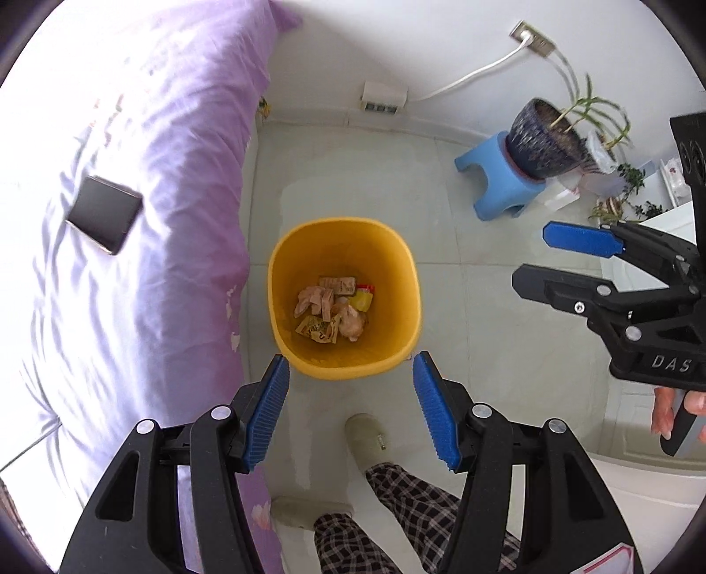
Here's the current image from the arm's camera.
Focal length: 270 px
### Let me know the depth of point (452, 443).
6.8 centimetres

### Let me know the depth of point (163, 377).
21.1 centimetres

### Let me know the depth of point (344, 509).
61.1 centimetres

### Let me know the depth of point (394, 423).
71.0 centimetres

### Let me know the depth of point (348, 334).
54.7 centimetres

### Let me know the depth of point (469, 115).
78.9 centimetres

